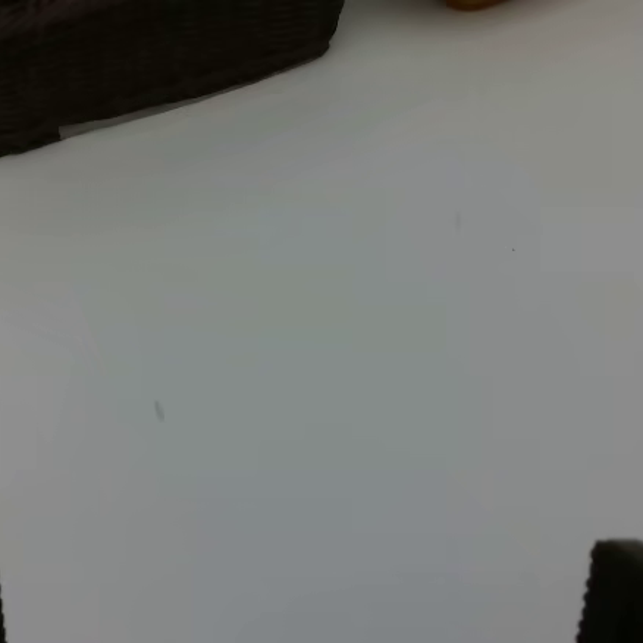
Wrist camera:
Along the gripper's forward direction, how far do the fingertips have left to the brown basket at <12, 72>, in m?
0.381 meters
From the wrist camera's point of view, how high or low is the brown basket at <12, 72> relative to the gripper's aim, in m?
up by 0.030 meters
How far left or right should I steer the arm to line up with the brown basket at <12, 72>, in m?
left by 0.132 meters
